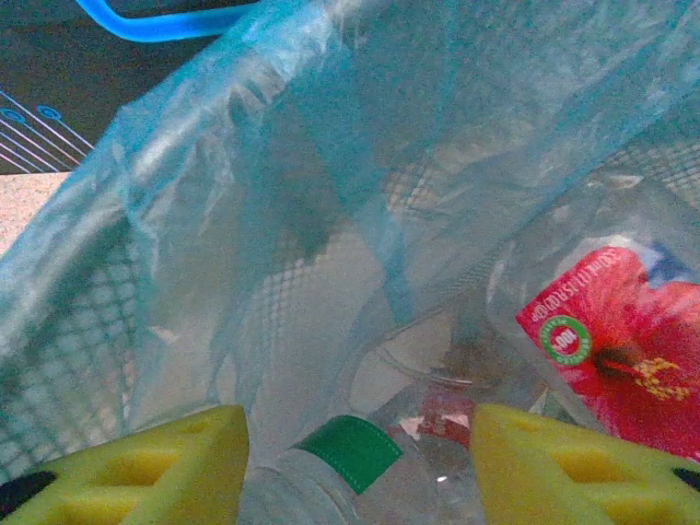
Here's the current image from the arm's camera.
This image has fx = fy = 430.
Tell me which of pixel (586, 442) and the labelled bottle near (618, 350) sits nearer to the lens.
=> pixel (586, 442)
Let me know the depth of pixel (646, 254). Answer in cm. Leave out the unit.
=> 10
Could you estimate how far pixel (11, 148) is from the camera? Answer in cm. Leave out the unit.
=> 41
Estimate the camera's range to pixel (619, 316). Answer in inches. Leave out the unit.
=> 4
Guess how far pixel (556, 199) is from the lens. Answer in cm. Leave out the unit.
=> 12
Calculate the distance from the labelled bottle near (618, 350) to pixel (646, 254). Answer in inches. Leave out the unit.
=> 1
